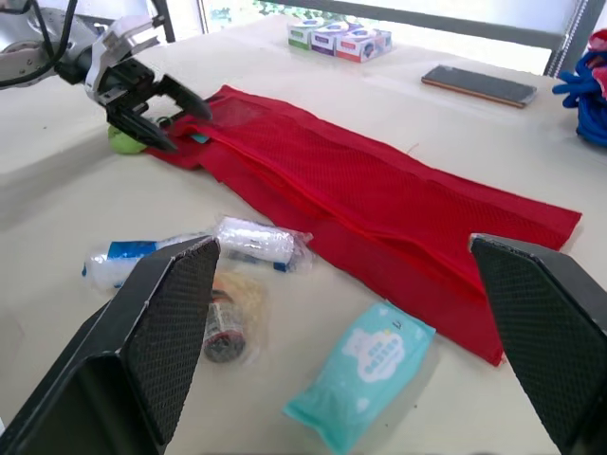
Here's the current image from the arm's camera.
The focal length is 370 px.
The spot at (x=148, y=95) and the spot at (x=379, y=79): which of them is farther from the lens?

the spot at (x=379, y=79)

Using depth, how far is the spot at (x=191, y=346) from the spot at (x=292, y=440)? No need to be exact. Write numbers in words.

fifteen centimetres

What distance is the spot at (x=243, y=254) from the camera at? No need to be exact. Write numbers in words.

thirty-one centimetres

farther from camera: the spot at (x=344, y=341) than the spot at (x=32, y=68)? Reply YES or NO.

NO

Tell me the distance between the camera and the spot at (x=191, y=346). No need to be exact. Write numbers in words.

eight centimetres

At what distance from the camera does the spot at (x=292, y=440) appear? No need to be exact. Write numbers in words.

twenty centimetres

